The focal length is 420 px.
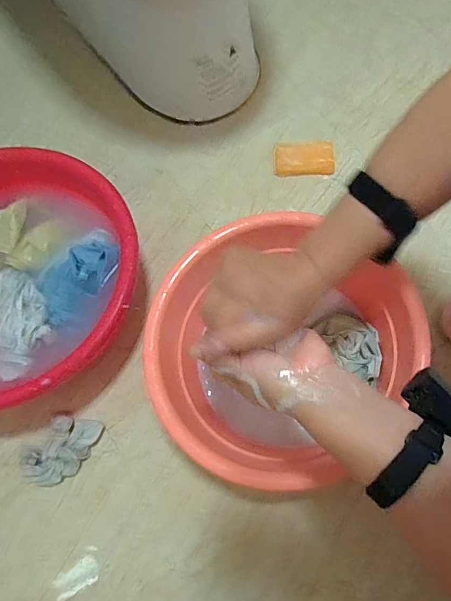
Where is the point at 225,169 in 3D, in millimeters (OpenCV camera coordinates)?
(12, -225, 745)

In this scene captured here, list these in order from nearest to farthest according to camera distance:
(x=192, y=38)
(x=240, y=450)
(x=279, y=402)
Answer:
(x=279, y=402) < (x=240, y=450) < (x=192, y=38)

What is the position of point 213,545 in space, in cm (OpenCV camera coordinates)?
(-0.8, 32.6, 54.5)

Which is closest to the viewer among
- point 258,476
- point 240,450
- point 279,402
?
point 279,402

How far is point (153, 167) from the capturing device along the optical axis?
0.766 meters

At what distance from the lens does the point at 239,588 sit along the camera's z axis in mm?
524

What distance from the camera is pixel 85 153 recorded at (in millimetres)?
792

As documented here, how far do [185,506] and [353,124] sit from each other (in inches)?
26.76

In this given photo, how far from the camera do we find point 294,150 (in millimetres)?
718

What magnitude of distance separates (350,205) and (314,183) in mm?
389

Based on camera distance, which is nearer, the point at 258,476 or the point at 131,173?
the point at 258,476

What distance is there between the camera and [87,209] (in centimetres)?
65.0

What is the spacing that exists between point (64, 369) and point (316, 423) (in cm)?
33.1

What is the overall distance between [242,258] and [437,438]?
8.26 inches

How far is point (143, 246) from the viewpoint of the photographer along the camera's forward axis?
2.366 ft

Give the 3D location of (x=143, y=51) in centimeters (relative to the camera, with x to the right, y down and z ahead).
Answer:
(-11.9, -40.0, 72.7)

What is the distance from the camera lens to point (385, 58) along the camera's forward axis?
2.543ft

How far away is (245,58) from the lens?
74.3 cm

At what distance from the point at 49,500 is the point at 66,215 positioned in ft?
1.298

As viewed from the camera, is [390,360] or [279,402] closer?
[279,402]

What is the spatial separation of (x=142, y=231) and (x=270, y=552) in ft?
1.719

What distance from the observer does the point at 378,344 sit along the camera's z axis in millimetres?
559
